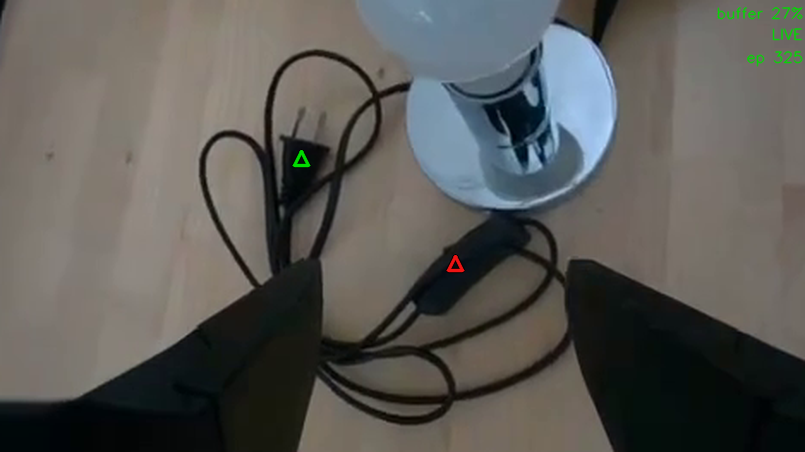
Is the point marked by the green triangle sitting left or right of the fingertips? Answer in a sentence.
Horizontally, the point marked by the green triangle is offset from the gripper to the left.
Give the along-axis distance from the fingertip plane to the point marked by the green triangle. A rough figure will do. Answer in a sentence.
Moving straight along its axis, the tool tip reaches the level of the point marked by the green triangle after 20 centimeters.
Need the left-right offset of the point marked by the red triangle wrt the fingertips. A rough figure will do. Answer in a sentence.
Relative to the jaws, the side-to-side position of the point marked by the red triangle is 2 centimeters to the right.
